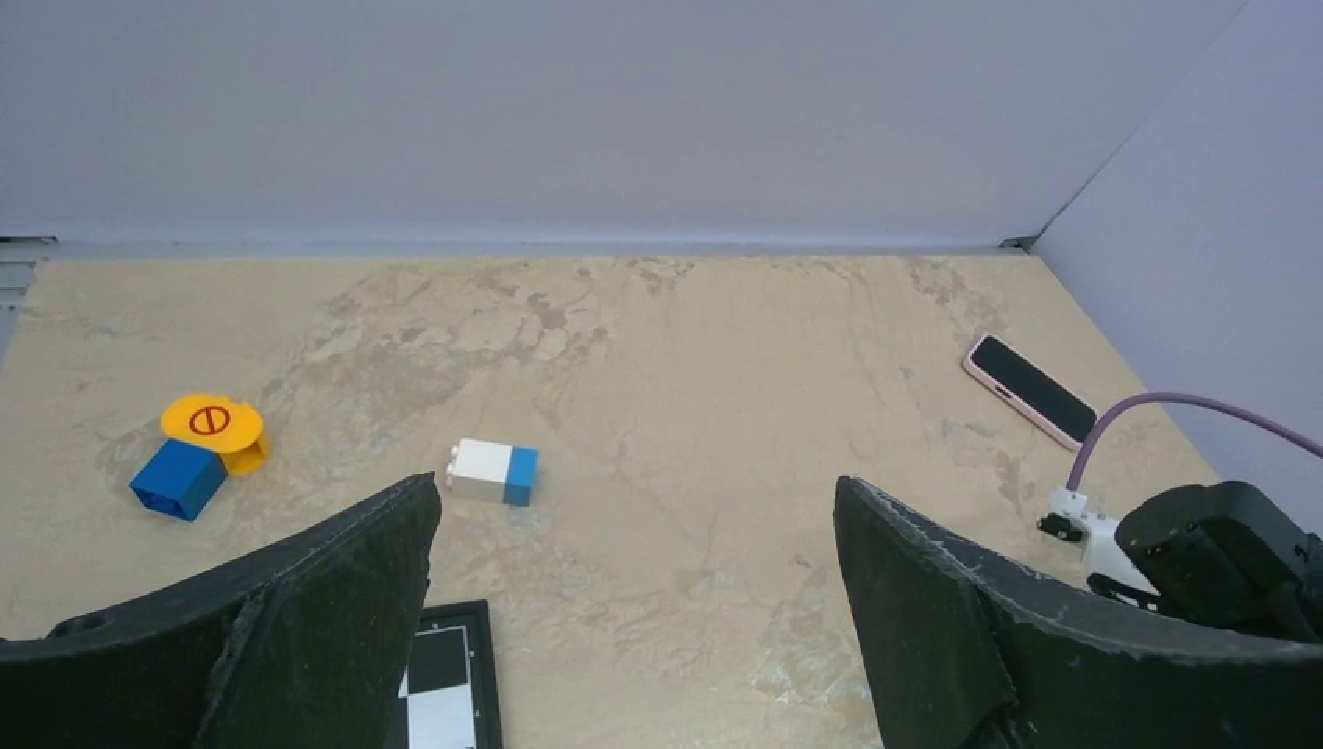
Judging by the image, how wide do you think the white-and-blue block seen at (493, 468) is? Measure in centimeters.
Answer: 4.1 cm.
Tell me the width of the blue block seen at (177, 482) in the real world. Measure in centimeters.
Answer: 4.3 cm.
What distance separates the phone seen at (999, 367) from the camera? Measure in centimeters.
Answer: 74.0 cm.
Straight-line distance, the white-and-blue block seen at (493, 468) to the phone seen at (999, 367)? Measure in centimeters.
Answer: 56.0 cm.
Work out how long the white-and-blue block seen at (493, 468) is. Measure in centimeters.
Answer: 6.0 cm.
